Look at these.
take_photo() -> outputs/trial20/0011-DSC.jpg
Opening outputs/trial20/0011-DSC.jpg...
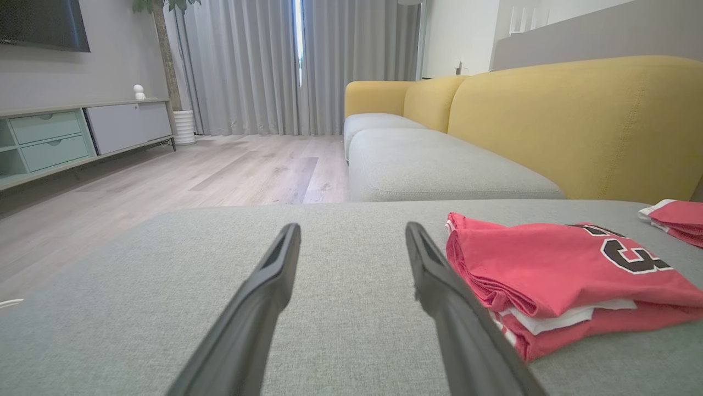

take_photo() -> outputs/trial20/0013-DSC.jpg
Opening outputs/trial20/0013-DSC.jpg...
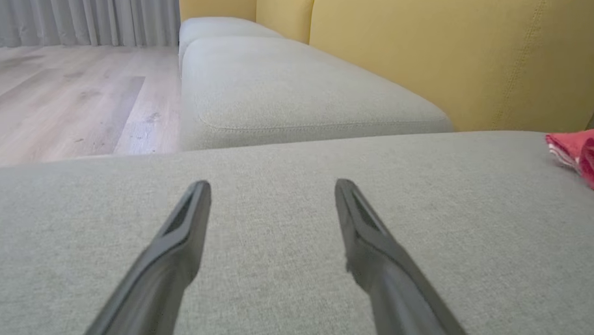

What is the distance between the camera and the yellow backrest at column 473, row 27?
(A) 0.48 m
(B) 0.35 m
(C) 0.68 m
C
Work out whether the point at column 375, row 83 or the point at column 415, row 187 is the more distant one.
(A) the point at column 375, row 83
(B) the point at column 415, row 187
A
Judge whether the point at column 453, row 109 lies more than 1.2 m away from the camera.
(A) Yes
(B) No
B
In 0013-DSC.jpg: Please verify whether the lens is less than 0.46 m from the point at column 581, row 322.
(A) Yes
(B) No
A
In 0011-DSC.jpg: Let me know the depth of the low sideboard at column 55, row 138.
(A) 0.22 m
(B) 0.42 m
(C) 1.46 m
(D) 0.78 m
C
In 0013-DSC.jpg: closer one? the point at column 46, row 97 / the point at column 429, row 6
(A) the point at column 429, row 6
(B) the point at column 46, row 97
A
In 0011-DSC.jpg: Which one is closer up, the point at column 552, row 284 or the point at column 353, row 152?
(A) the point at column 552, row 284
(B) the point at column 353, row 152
A
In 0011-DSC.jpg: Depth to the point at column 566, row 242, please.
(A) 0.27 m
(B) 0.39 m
A
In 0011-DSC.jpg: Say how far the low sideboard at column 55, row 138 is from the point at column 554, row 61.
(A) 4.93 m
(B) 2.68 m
B
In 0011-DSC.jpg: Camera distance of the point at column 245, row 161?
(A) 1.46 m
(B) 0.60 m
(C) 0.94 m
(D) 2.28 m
D
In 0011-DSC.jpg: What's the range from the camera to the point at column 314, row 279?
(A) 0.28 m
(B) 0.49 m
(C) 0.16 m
A
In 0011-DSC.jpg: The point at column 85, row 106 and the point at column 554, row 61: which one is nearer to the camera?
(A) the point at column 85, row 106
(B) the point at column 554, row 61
B
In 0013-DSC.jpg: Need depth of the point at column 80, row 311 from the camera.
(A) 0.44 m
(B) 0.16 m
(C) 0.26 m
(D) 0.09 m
B
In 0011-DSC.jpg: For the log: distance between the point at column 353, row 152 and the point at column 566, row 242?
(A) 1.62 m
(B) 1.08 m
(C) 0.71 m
B
